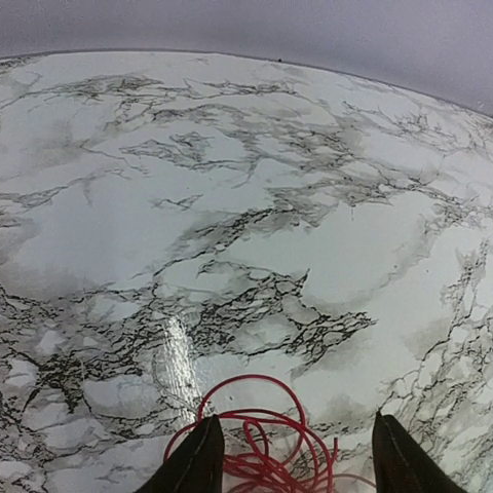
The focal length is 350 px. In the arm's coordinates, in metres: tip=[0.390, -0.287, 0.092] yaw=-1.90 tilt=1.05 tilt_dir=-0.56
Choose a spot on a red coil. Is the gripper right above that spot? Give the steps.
Red coil: pixel (266, 472)
Where the gripper would land: (237, 441)
Offset right in the picture ≈ 0.016 m
Offset up in the picture ≈ -0.017 m
Picture right, in the arm's axes = (cos(yaw), sin(yaw)) = (cos(-1.90), sin(-1.90)) = (-0.323, -0.946)
Picture up, in the arm's axes = (-sin(yaw), cos(yaw)) = (0.946, -0.323)
Move = offset right × picture right + offset up × picture up = 0.016 × (-0.323, -0.946) + (-0.017) × (0.946, -0.323) = (-0.021, -0.010) m
Goal = tip + move = (0.390, -0.287) + (-0.021, -0.010) = (0.369, -0.297) m
Length of the move = √((-0.021)² + (-0.010)²) = 0.023 m
Lined up (within 0.02 m)? 0.023 ≥ 0.02, so no
